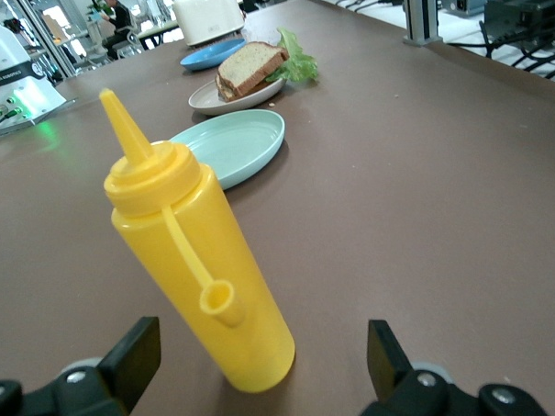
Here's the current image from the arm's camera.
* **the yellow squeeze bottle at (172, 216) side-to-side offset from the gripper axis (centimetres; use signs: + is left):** 3.4
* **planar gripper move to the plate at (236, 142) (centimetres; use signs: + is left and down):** [6.0, -9.6]
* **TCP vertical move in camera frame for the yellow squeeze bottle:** up
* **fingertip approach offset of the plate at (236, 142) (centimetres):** 34.0
